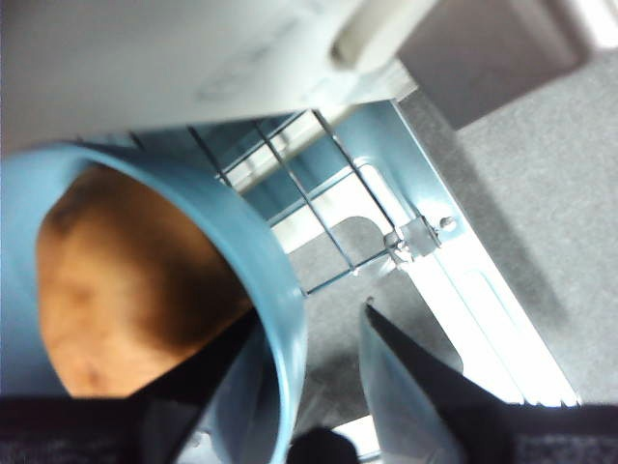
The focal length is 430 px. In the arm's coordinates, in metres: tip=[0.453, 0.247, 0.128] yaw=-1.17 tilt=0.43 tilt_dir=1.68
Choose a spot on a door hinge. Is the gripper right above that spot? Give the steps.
Door hinge: at (415, 237)
Spot straight below the gripper: (316, 314)
Gap right in the picture ~ 0.017 m
Gap up in the picture ~ 0.012 m
Picture right, in the arm's axes = (cos(yaw), sin(yaw)) = (cos(-1.17), sin(-1.17)) = (0.390, -0.921)
Picture up, in the arm's axes = (-sin(yaw), cos(yaw)) = (0.921, 0.390)
Move = gap right * picture right + gap up * picture up = 0.017 * (0.390, -0.921) + 0.012 * (0.921, 0.390) = (0.018, -0.011) m
New position = tip + move = (0.453, 0.247) + (0.018, -0.011) = (0.471, 0.236) m
Length of the move = sqrt(0.018**2 + (-0.011)**2) = 0.021 m
Lined up (within 0.02 m)? 0.021 >= 0.02, so no
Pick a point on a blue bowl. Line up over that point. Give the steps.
Blue bowl: at (262, 280)
Spot straight below the gripper: (316, 314)
Gap right in the picture ~ -0.003 m
Gap up in the picture ~ 0.021 m
Picture right, in the arm's axes = (cos(yaw), sin(yaw)) = (cos(-1.17), sin(-1.17)) = (0.390, -0.921)
Picture up, in the arm's axes = (-sin(yaw), cos(yaw)) = (0.921, 0.390)
Move = gap right * picture right + gap up * picture up = -0.003 * (0.390, -0.921) + 0.021 * (0.921, 0.390) = (0.018, 0.011) m
New position = tip + move = (0.453, 0.247) + (0.018, 0.011) = (0.471, 0.258) m
Length of the move = sqrt(0.018**2 + 0.011**2) = 0.021 m
Lined up to begin with (within 0.02 m)? 0.021 >= 0.02, so no
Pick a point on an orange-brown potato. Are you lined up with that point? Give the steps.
Orange-brown potato: at (126, 280)
Spot straight below the gripper: (316, 314)
Gap right in the picture ~ -0.040 m
Gap up in the picture ~ 0.017 m
Picture right, in the arm's axes = (cos(yaw), sin(yaw)) = (cos(-1.17), sin(-1.17)) = (0.390, -0.921)
Picture up, in the arm's axes = (-sin(yaw), cos(yaw)) = (0.921, 0.390)
Move = gap right * picture right + gap up * picture up = -0.040 * (0.390, -0.921) + 0.017 * (0.921, 0.390) = (0.000, 0.043) m
New position = tip + move = (0.453, 0.247) + (0.000, 0.043) = (0.453, 0.290) m
Length of the move = sqrt(0.000**2 + 0.043**2) = 0.043 m
Lined up (within 0.02 m)? 0.043 >= 0.02, so no
